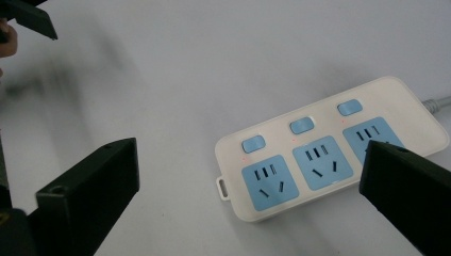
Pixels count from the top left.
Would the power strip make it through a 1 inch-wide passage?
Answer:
No.
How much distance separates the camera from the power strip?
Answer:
About 7.0 inches.
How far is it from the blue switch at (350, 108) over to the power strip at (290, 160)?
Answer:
About 2.6 inches.
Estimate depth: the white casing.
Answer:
About 7.2 inches.
